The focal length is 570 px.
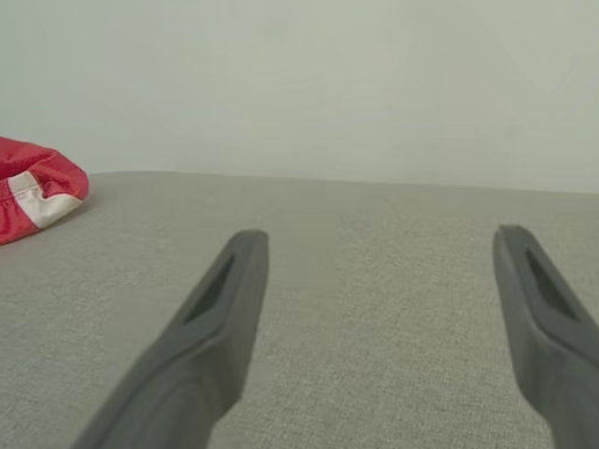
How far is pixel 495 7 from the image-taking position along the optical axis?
51.8cm

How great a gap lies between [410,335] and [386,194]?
0.605 feet

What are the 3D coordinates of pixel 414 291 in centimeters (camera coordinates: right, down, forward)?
(6.4, 3.8, 32.1)

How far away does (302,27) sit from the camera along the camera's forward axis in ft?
2.077

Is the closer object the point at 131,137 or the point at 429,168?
the point at 429,168

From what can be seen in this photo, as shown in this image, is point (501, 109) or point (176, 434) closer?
point (176, 434)

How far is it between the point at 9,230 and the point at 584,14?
532mm

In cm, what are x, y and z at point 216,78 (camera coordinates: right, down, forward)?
(-10.5, -18.4, 72.8)

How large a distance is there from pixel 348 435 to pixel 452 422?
0.145 feet

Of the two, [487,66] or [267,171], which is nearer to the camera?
[487,66]

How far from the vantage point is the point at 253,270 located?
0.324 ft

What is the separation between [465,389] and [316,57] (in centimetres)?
47.5

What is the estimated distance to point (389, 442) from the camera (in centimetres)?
23.7

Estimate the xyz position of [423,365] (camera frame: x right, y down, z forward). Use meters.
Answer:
(0.058, 0.067, 0.268)

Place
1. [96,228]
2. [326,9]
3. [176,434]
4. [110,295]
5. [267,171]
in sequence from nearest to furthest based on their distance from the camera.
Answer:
[176,434]
[110,295]
[96,228]
[326,9]
[267,171]

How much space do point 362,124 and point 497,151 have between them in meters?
0.160

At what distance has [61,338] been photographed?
1.160 ft

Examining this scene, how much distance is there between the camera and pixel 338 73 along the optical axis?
637mm

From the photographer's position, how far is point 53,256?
0.456 m

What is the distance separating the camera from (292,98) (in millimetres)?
685

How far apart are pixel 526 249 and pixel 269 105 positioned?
63.8 cm

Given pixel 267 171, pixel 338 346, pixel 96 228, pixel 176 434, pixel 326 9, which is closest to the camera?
pixel 176 434

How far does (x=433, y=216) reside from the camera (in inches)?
15.85
